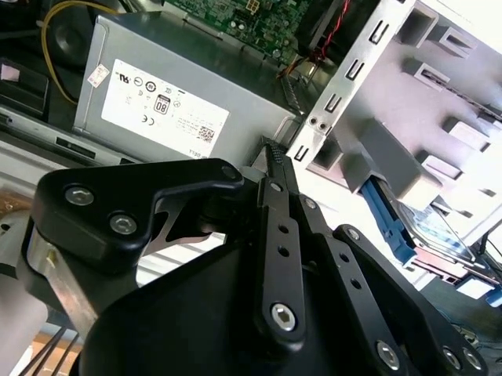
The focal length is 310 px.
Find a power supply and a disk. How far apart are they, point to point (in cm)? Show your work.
Power supply: pixel (181, 103), depth ≈ 20.3 cm
Disk: pixel (439, 239), depth ≈ 29.2 cm
Offset across the image ≈ 24.8 cm
Depth offset = 29.2 − 20.3 = 8.9 cm
Total distance = √(offset across the image² + depth offset²) = √(24.8² + 8.9²) = 26.3 cm
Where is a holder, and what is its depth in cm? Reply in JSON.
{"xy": [398, 168], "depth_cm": 26.9}
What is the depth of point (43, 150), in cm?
21.1
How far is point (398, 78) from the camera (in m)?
0.33
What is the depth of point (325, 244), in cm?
9.8
